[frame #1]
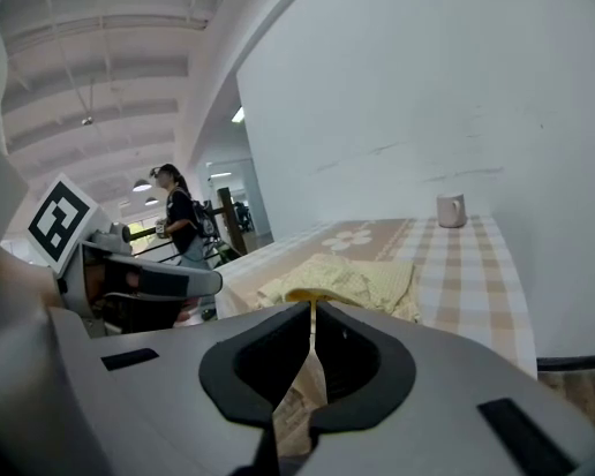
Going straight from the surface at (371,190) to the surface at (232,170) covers 15.0 feet.
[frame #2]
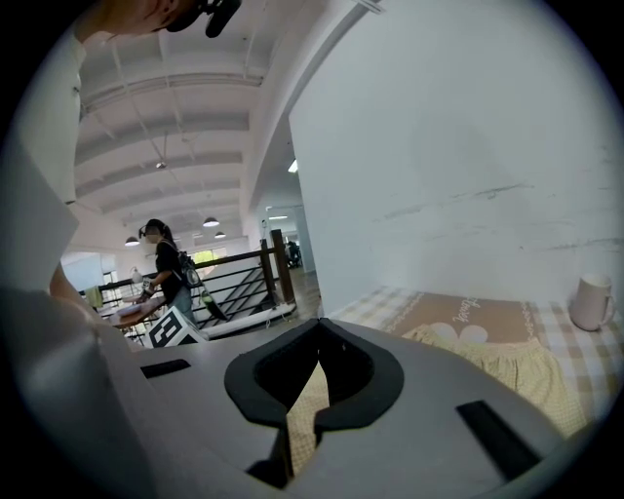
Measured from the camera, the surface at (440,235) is 1.2 feet away.
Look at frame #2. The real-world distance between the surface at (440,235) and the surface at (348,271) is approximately 1.6 feet.
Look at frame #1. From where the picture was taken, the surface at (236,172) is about 14.5 feet away.
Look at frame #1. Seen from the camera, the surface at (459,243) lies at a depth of 0.9 feet.
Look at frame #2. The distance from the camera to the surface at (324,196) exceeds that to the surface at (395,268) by 1.0 feet.
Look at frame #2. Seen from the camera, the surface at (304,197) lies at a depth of 3.4 feet.
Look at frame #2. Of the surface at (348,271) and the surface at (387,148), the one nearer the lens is the surface at (387,148).
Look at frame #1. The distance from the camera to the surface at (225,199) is 7.3 feet.
